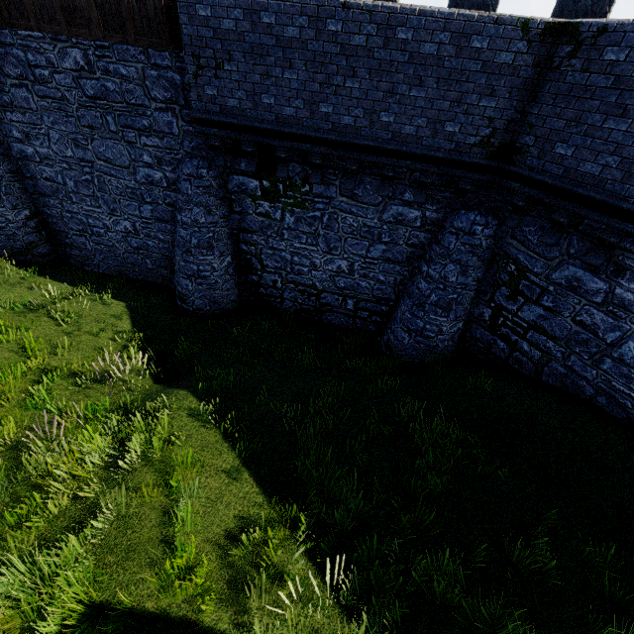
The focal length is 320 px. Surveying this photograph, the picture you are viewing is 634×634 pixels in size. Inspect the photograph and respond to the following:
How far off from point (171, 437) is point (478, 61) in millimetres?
9884

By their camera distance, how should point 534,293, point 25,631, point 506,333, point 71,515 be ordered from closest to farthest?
point 25,631
point 71,515
point 534,293
point 506,333

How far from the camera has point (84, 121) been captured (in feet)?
33.0

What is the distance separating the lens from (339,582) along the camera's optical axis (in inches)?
185

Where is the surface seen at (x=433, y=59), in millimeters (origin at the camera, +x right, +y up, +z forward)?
(2480, 5477, 6754)

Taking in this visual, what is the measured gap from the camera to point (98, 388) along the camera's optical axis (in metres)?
8.24

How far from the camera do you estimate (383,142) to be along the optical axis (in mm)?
7898

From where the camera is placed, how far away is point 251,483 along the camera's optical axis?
5.89 metres

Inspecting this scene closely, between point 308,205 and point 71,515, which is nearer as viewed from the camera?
point 71,515

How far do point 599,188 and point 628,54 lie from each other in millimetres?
2113

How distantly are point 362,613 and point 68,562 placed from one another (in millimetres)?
4168

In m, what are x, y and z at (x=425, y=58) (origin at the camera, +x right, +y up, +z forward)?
(2.32, 5.52, 6.78)

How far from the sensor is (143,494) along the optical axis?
213 inches

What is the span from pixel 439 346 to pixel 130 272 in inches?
501

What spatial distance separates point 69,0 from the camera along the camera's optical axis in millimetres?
8148

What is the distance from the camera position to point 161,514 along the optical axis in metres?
5.14

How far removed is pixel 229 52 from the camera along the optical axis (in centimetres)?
761

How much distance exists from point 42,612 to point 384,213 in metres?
10.2

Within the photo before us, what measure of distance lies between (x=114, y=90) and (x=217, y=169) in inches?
139

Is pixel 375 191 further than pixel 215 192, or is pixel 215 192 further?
pixel 215 192

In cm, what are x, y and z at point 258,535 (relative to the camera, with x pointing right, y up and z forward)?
(-94, -349, 507)

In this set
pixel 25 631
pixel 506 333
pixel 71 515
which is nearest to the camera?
pixel 25 631

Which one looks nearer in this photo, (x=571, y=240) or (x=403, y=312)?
(x=571, y=240)
